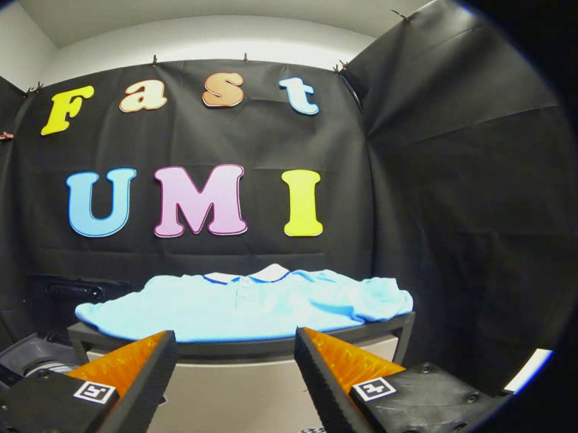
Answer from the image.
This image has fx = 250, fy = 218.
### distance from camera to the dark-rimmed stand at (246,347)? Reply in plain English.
20 cm or so.

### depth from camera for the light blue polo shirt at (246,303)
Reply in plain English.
Roughly 30 cm from the viewpoint.

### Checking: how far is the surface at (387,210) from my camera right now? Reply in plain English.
Roughly 102 cm from the viewpoint.

